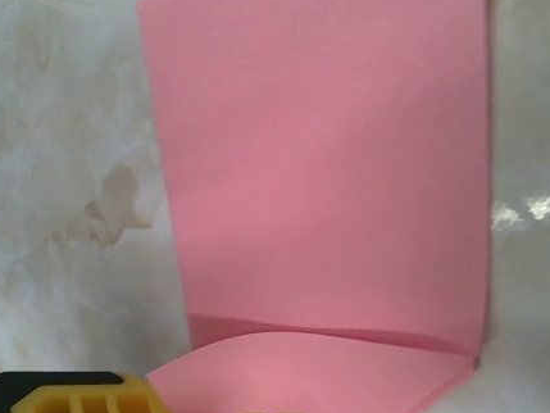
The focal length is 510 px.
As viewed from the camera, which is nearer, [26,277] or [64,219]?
[64,219]

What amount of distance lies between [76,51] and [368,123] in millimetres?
137

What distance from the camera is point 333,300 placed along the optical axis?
129mm

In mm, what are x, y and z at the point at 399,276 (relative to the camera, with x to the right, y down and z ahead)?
(29, 16, 117)

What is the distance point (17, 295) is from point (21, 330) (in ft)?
0.06

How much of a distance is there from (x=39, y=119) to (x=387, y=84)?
0.568 ft

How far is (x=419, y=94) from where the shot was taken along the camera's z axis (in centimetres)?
11.2

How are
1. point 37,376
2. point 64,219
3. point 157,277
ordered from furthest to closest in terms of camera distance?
point 64,219 → point 157,277 → point 37,376

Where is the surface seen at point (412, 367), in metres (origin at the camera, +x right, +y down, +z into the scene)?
(0.032, 0.037, 0.115)

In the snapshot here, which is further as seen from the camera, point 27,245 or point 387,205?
point 27,245

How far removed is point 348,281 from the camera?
126 millimetres

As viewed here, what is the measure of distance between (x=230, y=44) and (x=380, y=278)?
7.9cm

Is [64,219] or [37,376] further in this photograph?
[64,219]

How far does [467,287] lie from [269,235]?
5.6 centimetres

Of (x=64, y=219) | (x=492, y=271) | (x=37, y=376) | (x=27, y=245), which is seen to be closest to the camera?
(x=492, y=271)

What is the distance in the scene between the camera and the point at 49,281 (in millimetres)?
236

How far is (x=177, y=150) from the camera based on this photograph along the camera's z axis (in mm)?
167

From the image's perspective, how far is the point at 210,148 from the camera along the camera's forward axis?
156 mm

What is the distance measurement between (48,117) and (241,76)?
119mm

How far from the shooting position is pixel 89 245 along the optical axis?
209 millimetres

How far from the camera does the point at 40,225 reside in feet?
0.78

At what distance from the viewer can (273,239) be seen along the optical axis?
142 millimetres

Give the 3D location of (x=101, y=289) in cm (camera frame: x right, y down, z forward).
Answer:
(-7.1, 3.4, 20.5)
